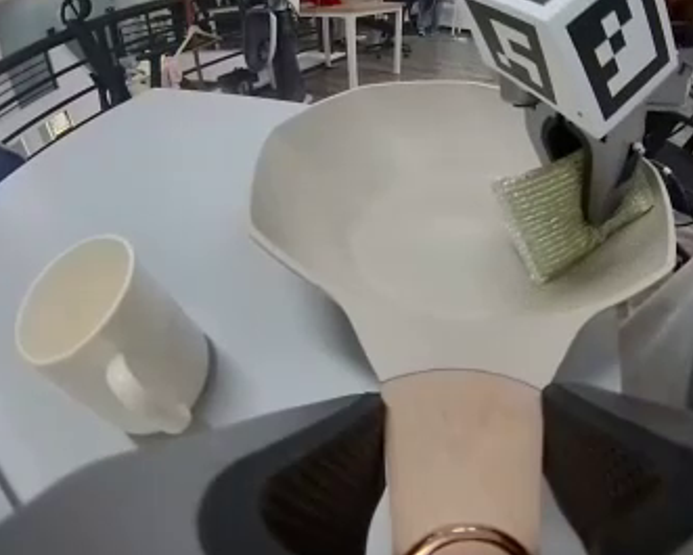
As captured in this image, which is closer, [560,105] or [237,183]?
[560,105]

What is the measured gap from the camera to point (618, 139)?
4.79 inches

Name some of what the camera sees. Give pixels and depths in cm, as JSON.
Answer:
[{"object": "scrubber", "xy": [557, 214], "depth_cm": 20.0}]

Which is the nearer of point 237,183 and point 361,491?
point 361,491

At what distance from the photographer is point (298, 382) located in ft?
0.69

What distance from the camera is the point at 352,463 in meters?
0.10

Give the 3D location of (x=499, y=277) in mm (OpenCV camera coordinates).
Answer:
(122, 3, 235)

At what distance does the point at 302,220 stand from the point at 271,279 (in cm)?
5.5

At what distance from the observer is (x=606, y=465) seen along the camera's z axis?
63mm

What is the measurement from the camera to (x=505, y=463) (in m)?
0.09

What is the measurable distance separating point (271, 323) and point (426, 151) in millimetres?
230

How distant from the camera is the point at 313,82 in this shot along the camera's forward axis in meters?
2.82

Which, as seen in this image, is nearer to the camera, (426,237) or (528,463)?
(528,463)

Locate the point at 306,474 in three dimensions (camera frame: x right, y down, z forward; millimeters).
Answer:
(-12, 49, 77)

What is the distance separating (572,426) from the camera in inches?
3.11

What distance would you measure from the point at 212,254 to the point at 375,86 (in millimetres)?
229

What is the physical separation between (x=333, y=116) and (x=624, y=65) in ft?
0.83

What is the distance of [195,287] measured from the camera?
27.8 centimetres
